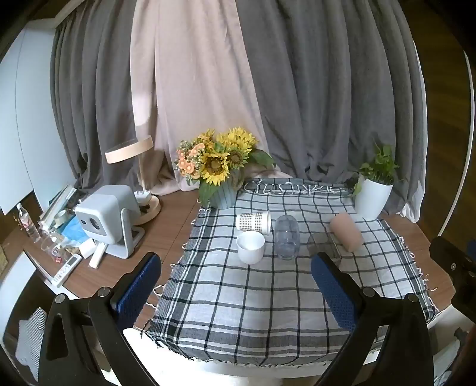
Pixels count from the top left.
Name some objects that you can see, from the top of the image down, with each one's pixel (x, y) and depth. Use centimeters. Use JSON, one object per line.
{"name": "yellow sunflower bouquet", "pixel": [209, 159], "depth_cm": 49.0}
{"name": "green potted plant", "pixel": [373, 188], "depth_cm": 47.1}
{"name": "table lamp", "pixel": [150, 205], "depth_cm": 65.1}
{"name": "white projector", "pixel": [106, 216], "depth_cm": 37.7}
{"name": "patterned paper cup", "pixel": [260, 222], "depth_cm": 49.6}
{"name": "pink cup", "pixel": [342, 226], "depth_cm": 45.1}
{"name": "clear glass cup", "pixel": [287, 237], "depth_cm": 49.3}
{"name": "clear glass cup", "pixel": [318, 242], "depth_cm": 48.0}
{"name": "white cup", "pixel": [250, 244], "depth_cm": 44.1}
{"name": "checkered tablecloth", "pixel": [213, 305], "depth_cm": 34.4}

